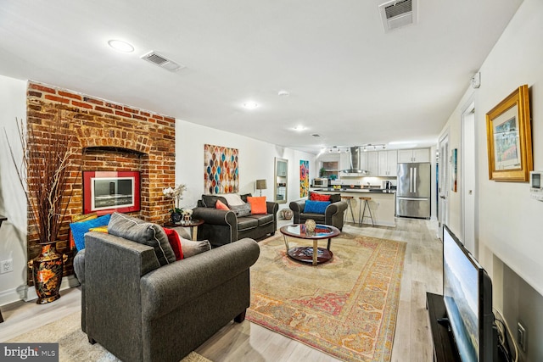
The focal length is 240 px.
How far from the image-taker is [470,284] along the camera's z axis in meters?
1.02

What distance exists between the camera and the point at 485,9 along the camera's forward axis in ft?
4.59

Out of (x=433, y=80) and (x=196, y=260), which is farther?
(x=433, y=80)

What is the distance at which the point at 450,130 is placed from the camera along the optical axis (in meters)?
3.69

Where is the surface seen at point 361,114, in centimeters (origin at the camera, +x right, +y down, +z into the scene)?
(142, -104, 372)

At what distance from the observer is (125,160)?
11.7 ft

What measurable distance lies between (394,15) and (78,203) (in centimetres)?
364

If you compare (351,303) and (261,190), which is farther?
(261,190)

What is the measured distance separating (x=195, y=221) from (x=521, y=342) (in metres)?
3.74

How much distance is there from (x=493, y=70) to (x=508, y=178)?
917 millimetres

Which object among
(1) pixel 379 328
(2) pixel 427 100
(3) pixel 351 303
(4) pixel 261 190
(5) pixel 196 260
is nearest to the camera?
(5) pixel 196 260

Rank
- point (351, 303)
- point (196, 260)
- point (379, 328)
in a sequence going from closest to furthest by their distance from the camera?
point (196, 260)
point (379, 328)
point (351, 303)

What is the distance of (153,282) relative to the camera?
130 cm

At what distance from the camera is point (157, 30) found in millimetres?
1606

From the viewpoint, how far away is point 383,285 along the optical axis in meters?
2.74

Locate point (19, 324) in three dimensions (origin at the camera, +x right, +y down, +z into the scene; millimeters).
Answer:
(-2168, 1232, 2037)

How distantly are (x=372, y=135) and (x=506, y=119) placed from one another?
4.04 metres

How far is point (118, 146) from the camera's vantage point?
10.6 ft

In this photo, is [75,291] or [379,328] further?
[75,291]

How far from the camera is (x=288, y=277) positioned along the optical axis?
9.48 ft

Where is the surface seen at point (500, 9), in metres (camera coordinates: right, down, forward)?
(1.35, -1.01, 1.40)

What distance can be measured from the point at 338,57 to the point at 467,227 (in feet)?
8.22

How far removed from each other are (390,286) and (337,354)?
1.38 metres
